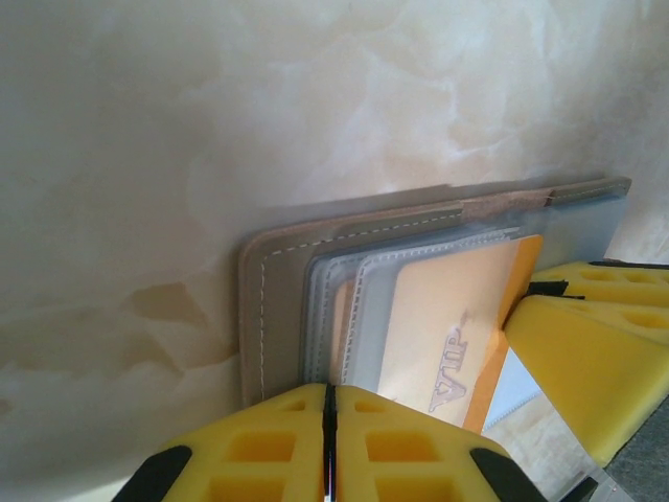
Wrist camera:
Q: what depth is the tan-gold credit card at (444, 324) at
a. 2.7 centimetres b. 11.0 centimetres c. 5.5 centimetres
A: b. 11.0 centimetres
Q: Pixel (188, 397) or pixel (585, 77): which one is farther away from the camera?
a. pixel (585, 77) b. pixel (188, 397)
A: a. pixel (585, 77)
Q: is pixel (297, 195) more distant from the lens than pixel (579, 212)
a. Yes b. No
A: b. No
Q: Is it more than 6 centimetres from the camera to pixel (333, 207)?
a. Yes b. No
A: a. Yes
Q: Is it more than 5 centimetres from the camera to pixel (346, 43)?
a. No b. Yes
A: b. Yes
